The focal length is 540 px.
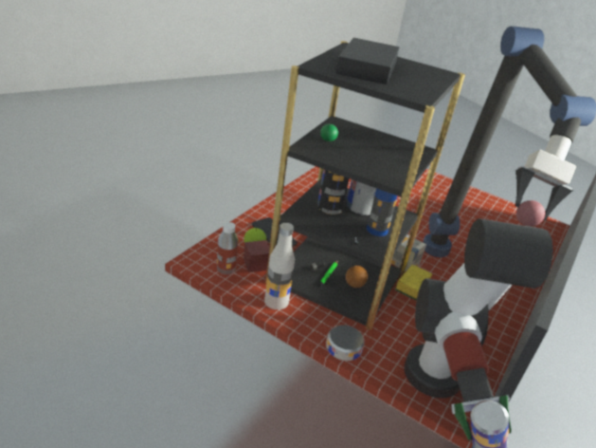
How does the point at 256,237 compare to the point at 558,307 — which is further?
the point at 558,307

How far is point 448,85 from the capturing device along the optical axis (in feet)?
3.68

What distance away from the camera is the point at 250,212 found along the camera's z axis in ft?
5.52

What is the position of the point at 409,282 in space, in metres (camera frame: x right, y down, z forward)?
(0.297, 0.155, 1.442)

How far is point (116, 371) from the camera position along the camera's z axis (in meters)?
1.89

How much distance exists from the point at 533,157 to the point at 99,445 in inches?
57.97

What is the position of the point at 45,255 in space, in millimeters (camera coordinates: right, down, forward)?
(-1087, 137, 2340)

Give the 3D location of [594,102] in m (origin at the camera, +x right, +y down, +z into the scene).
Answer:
(0.640, -0.261, 1.172)

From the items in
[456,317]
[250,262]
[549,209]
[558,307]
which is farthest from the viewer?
[558,307]

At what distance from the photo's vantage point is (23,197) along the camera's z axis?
2.66m

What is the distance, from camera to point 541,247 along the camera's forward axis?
2.824 ft

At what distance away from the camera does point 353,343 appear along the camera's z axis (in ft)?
4.06

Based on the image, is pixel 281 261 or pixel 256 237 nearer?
pixel 281 261

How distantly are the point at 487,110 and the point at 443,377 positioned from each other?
2.105 ft

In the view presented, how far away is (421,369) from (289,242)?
16.00 inches

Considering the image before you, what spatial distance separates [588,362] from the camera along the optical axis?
7.301 ft

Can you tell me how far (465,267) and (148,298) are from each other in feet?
5.16

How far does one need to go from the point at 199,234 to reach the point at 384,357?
1.52 m

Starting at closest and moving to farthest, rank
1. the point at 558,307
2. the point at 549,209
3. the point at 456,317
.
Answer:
the point at 456,317
the point at 549,209
the point at 558,307

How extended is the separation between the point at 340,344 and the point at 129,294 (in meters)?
1.25

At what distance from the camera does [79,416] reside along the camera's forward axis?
1736 mm

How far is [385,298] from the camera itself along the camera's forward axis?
1.41m
